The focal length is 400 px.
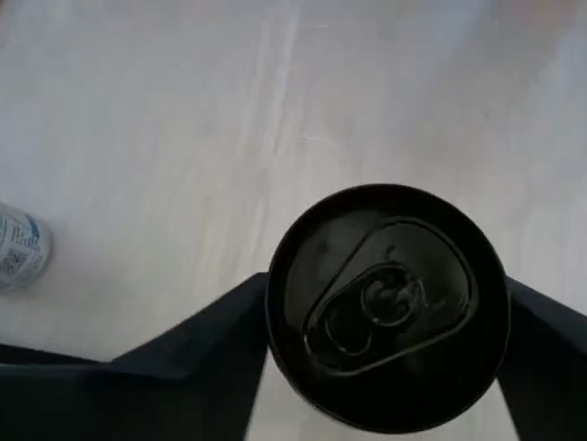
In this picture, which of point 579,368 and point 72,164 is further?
point 72,164

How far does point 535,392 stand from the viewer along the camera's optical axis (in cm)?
7.1

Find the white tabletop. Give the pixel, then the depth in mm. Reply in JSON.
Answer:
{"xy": [440, 99], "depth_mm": 288}

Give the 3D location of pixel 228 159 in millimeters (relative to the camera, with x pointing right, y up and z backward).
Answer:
(-45, 43, -284)

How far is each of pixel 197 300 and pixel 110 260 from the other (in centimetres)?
6.5

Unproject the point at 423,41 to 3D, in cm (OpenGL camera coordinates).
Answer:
(10.3, 14.1, -30.6)

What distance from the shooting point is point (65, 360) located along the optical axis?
24.4 centimetres

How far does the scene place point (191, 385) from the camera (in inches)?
2.46

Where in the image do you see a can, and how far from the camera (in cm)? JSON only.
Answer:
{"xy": [385, 305], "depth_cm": 8.9}

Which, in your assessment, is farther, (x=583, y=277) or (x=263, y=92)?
(x=263, y=92)

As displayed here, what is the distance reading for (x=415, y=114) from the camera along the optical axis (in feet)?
0.935

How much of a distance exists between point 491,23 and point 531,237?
0.588ft

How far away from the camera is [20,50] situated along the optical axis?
1.077 ft

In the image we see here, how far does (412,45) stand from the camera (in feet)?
1.002

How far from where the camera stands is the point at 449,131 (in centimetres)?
27.8

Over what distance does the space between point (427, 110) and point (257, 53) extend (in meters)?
0.138

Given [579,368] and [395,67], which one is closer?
[579,368]

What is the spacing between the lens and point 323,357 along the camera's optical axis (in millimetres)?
88

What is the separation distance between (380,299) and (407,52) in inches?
10.64
